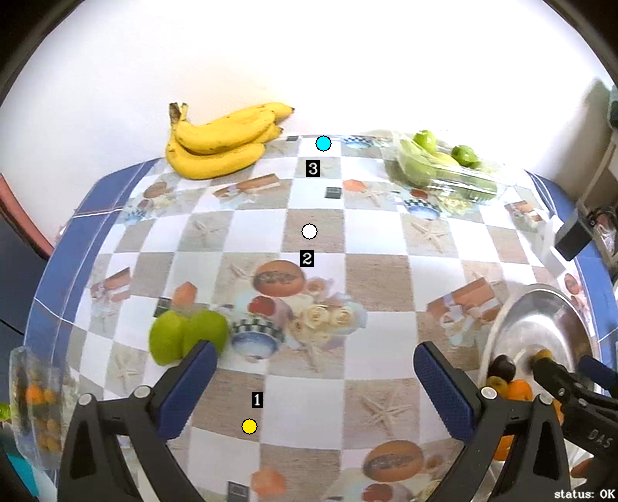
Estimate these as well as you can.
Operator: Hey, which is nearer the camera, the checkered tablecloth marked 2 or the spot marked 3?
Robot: The checkered tablecloth marked 2
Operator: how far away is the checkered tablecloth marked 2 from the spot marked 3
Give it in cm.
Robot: 20.1 centimeters
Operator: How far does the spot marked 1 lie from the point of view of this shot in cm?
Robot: 16.4 centimeters
